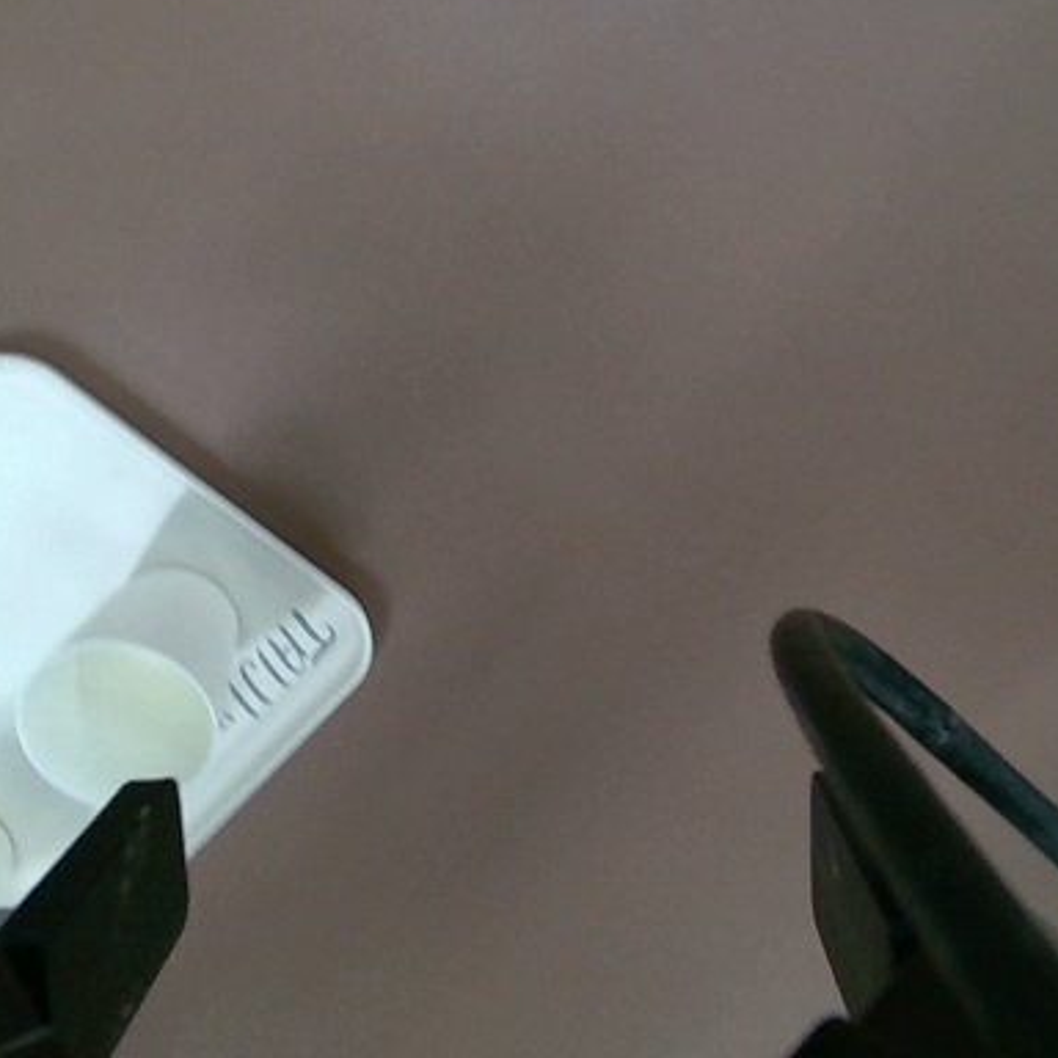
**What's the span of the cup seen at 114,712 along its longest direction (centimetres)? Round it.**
~10cm

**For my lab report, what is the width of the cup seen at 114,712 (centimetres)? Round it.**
~7cm

